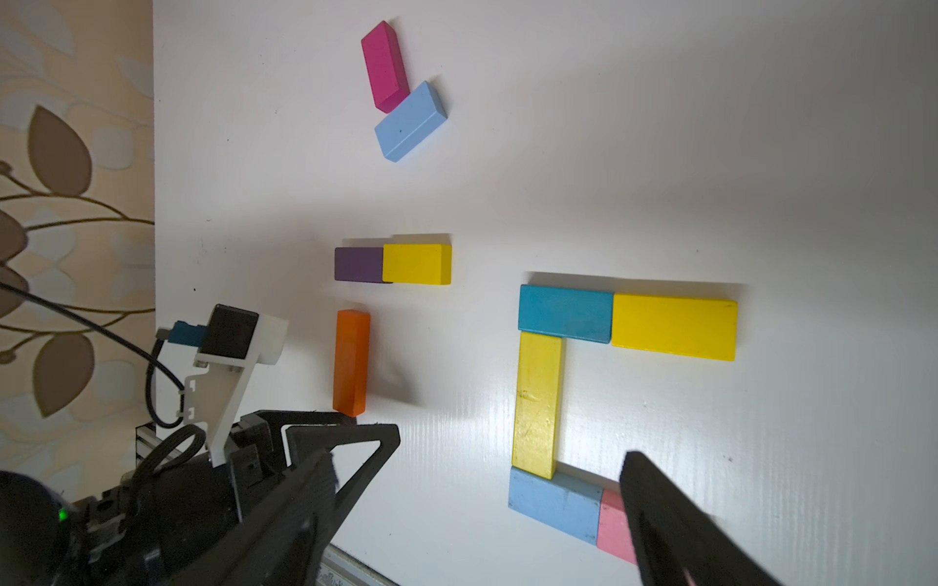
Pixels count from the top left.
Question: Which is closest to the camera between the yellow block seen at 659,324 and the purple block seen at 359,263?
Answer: yellow block

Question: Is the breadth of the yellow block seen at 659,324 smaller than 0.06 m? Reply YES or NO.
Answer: YES

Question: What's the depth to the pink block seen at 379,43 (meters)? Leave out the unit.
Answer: 0.277

